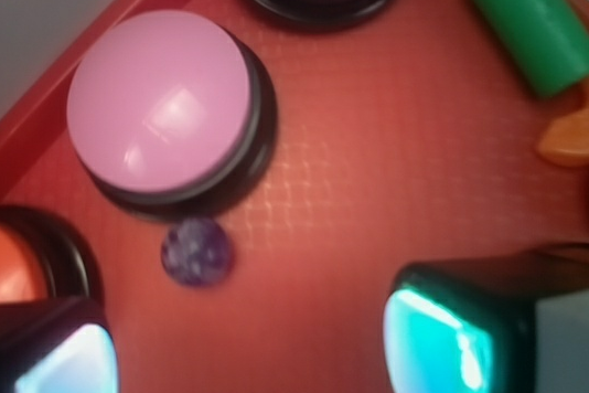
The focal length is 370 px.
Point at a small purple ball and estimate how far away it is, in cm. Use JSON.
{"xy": [197, 250], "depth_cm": 12.8}
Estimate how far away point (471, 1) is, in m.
0.159
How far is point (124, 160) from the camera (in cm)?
12.7
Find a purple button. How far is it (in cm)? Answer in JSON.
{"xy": [164, 101], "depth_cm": 12.8}
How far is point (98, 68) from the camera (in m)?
0.135
